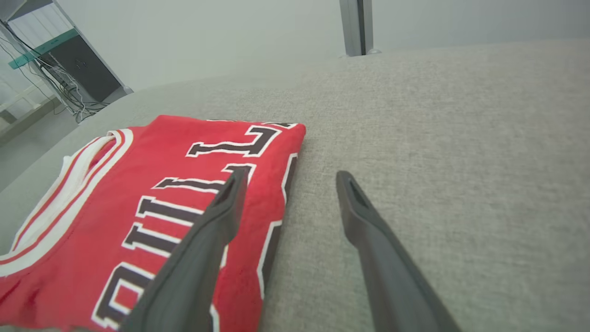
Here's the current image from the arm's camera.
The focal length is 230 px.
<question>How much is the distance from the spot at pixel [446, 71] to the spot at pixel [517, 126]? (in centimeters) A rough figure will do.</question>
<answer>9 cm</answer>
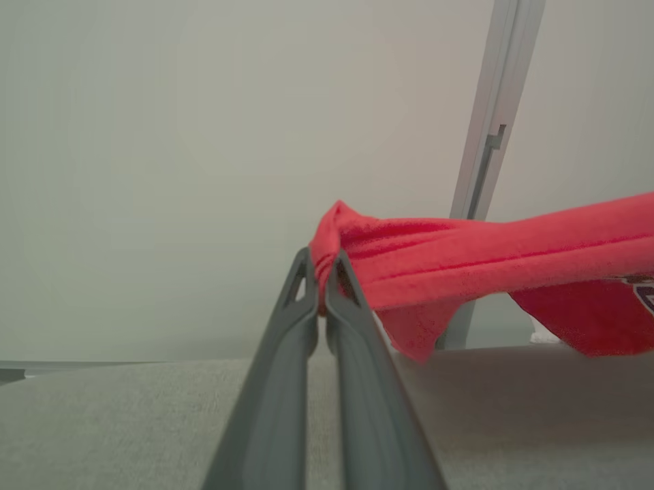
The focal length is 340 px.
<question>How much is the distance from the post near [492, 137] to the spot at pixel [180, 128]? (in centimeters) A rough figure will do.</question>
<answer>41 cm</answer>
